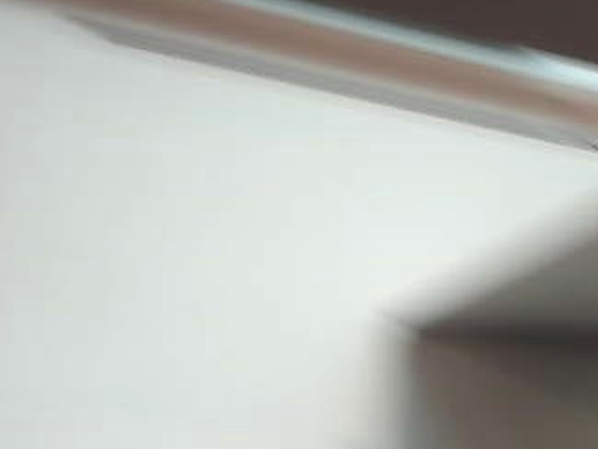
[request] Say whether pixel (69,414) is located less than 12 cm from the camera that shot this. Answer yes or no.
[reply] No
